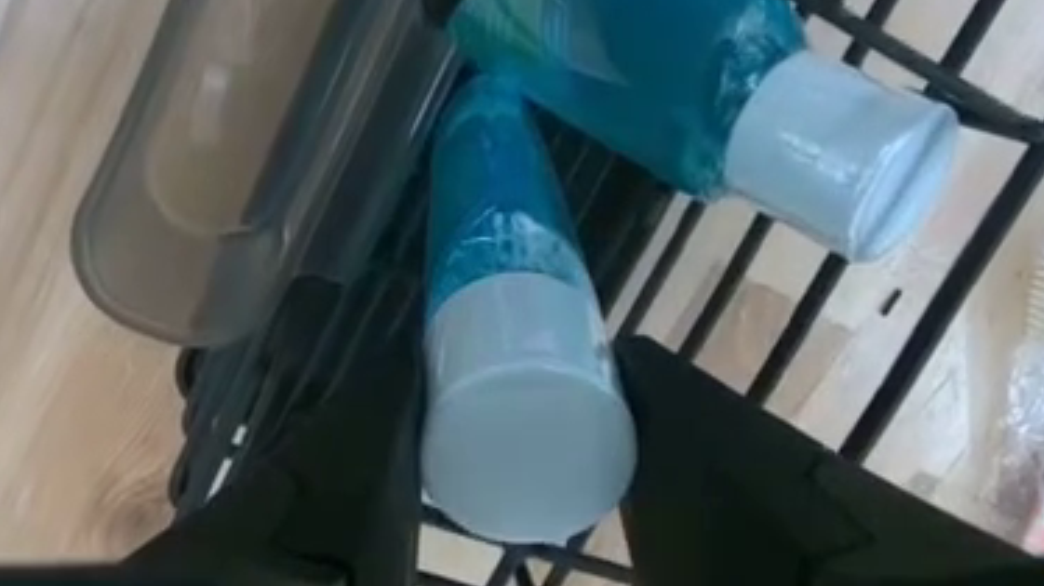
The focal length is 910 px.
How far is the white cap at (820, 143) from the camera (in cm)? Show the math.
True size: about 2.7 cm
Edge pixels: (747, 107), (937, 201)
Size in pixels = sqrt((937 - 747)^2 + (201 - 107)^2) = 212 px
Distance = focal length * true size / size in pixels = 910 * 2.7 / 212 = 11.6 cm
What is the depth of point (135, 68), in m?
0.184
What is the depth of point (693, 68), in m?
0.122
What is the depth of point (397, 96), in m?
0.101
